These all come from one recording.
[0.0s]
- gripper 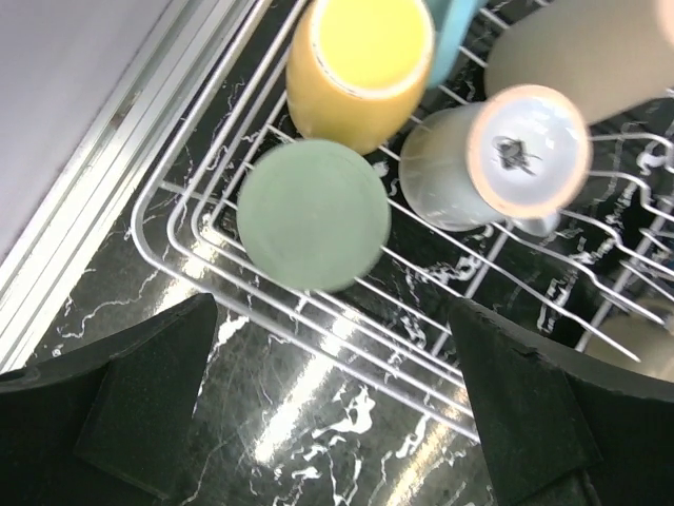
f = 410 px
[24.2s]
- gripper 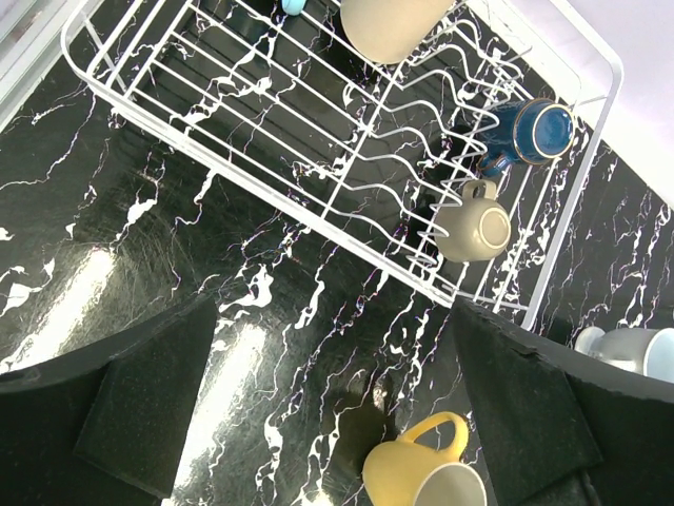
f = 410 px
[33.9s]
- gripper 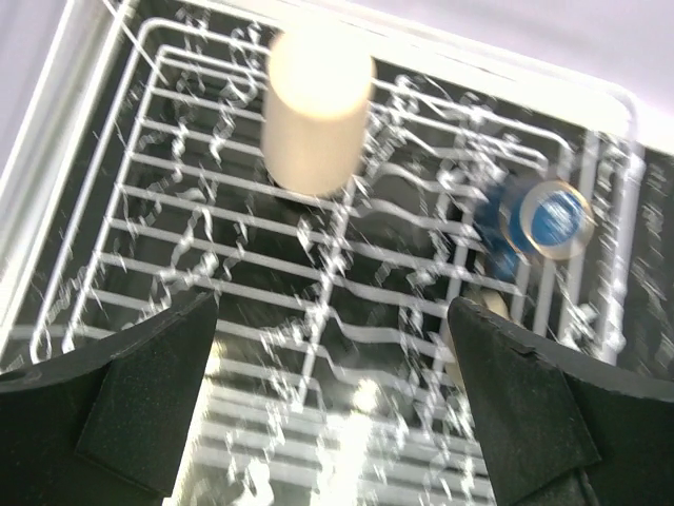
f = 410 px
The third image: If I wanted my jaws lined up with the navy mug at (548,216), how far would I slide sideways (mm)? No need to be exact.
Right 150mm
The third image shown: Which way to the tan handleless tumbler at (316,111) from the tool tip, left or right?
Left
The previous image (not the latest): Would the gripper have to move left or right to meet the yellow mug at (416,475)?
Right
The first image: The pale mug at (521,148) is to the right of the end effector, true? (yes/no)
Yes
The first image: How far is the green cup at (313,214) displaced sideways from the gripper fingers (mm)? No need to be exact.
Left 8mm
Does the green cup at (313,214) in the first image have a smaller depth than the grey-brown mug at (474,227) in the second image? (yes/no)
Yes
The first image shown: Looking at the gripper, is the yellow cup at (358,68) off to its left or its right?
Right
